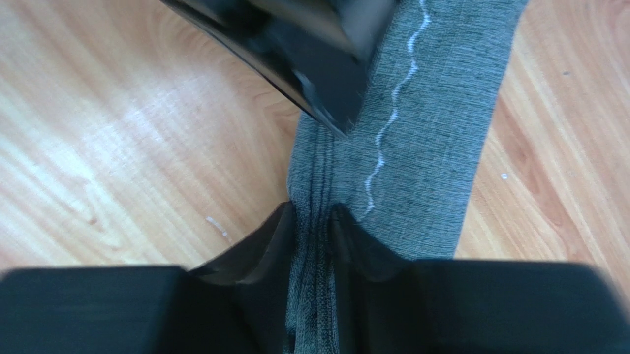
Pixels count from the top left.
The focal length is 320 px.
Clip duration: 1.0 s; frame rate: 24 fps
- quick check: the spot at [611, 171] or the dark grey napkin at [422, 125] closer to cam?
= dark grey napkin at [422, 125]
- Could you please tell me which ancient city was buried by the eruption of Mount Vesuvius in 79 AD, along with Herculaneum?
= Pompeii was buried by the eruption of Mount Vesuvius in 79 AD, along with Herculaneum.
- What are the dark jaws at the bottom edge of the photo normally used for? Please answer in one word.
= Gripping
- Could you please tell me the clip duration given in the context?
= 1.0 s
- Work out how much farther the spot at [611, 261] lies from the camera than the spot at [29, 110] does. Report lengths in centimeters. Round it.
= 7
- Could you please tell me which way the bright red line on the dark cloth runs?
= The line on the cloth is whitish rather than bright red, and it runs lengthwise along the fabric.
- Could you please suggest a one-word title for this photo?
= Fabric
